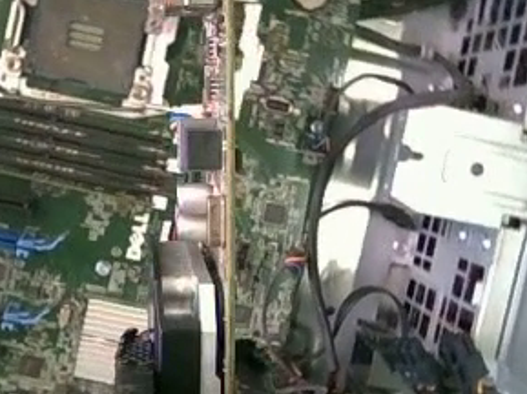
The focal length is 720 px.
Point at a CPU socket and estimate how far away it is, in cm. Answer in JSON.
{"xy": [92, 30], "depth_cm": 38.9}
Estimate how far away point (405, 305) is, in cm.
40.3
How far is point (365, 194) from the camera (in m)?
0.412
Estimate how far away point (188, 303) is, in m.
0.138
